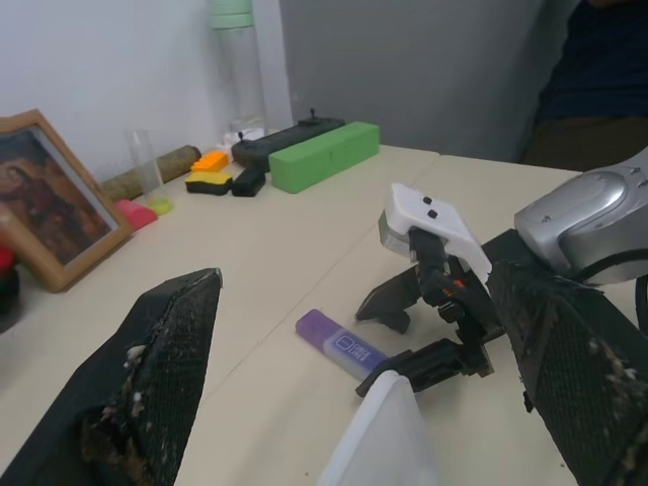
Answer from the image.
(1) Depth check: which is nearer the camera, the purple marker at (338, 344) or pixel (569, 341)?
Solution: Pixel (569, 341)
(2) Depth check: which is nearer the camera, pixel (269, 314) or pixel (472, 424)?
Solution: Pixel (472, 424)
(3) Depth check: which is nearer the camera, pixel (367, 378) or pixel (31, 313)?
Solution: Pixel (367, 378)
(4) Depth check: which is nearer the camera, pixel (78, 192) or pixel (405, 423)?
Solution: Pixel (405, 423)
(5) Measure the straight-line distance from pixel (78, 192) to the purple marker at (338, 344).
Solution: Approximately 37.3 cm
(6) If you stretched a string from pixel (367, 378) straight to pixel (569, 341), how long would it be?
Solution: Approximately 21.4 cm
